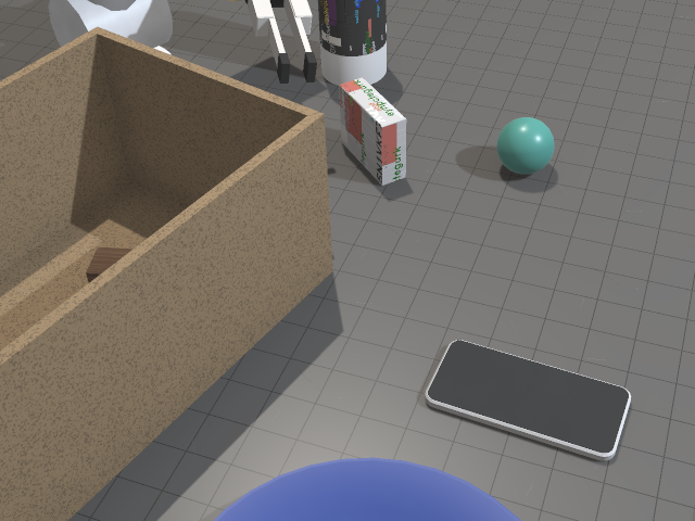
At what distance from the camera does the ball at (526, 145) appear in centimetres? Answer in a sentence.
The depth of the ball at (526, 145) is 94.9 cm.
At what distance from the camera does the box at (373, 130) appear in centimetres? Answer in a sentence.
The depth of the box at (373, 130) is 95.5 cm.
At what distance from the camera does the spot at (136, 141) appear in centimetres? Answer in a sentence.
The depth of the spot at (136, 141) is 94.8 cm.
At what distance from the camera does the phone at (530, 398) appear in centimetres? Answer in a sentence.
The depth of the phone at (530, 398) is 76.2 cm.
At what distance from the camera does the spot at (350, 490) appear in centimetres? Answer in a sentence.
The depth of the spot at (350, 490) is 69.6 cm.
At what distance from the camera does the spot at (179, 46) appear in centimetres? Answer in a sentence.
The depth of the spot at (179, 46) is 120.3 cm.
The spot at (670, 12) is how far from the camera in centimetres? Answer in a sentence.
The z-distance from the camera to the spot at (670, 12) is 122.7 cm.
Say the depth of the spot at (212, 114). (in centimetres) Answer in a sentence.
The distance from the camera to the spot at (212, 114) is 85.0 cm.
